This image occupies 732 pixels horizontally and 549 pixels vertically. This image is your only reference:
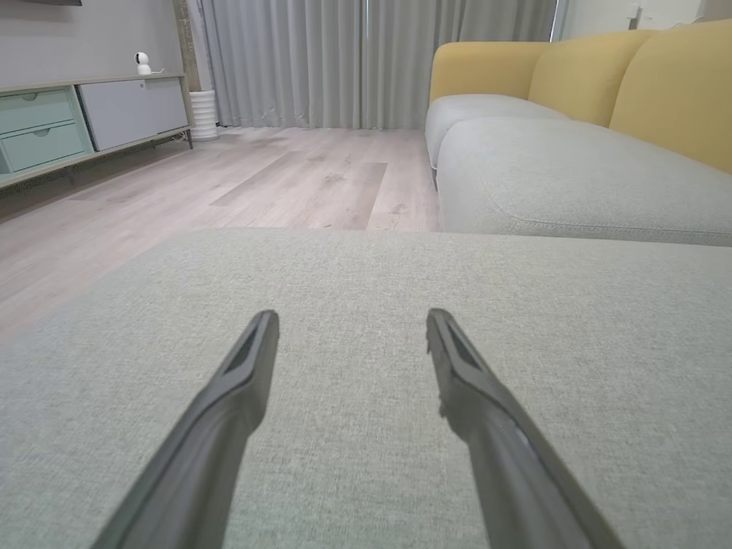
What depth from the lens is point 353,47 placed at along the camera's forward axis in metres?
3.122

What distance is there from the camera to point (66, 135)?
64.16 inches

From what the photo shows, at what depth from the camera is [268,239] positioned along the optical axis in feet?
1.329

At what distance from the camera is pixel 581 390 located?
0.661ft

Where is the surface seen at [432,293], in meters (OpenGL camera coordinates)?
(0.051, -0.015, -0.289)

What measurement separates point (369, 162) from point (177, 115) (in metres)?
1.310

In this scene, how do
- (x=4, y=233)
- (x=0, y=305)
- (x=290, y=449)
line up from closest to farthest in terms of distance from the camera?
(x=290, y=449) < (x=0, y=305) < (x=4, y=233)

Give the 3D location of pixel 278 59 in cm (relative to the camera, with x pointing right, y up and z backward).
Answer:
(-74.5, 183.7, -320.9)

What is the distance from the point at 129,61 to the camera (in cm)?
228.0

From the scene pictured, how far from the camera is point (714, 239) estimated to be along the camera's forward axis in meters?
0.542

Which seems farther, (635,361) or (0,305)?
(0,305)

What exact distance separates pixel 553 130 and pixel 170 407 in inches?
46.30

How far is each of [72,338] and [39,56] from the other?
2299mm

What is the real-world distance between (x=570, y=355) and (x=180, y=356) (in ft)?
0.792

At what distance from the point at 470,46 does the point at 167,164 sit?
6.583ft

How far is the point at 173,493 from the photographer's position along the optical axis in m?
0.054

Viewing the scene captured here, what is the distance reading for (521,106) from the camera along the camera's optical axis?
1.742m

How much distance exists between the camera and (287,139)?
2.904 m

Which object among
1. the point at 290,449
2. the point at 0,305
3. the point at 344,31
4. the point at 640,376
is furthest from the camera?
the point at 344,31

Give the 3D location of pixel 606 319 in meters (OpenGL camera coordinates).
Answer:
(0.163, -0.031, -0.256)

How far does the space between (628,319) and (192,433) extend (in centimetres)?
28.3

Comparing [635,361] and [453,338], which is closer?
[453,338]

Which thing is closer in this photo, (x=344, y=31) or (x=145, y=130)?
(x=145, y=130)
